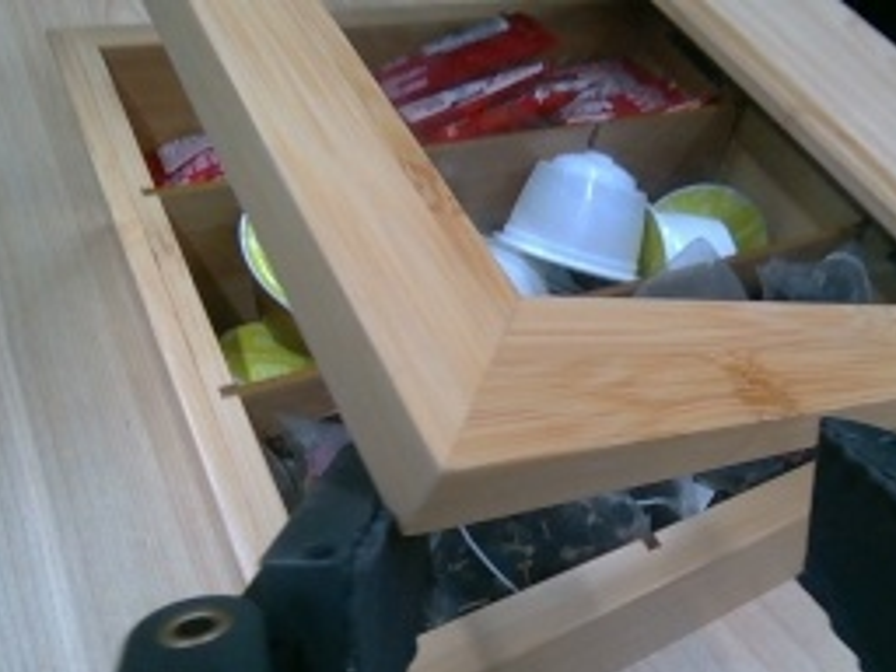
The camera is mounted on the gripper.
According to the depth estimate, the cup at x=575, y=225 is 0.235 metres from the camera.
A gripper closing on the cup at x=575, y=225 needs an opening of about 0.040 metres.
